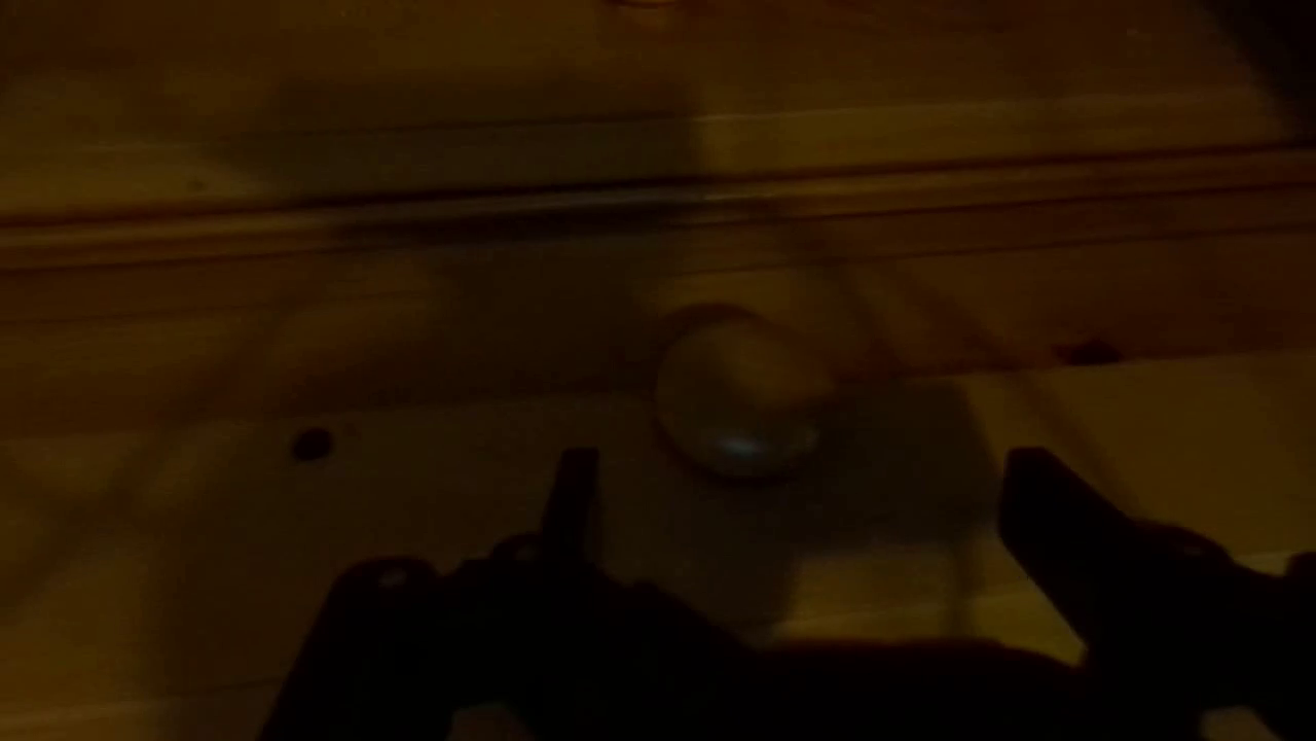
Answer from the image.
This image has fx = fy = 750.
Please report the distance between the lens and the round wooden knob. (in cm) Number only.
18.8
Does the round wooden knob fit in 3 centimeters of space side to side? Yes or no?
No.
